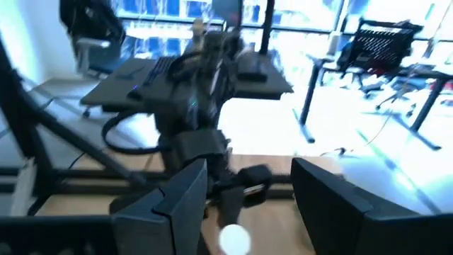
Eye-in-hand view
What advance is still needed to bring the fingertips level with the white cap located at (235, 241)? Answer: 3.0 inches
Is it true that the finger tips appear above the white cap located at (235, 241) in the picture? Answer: Yes
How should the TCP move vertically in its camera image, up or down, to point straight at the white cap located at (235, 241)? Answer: Down
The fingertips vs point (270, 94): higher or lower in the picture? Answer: Lower
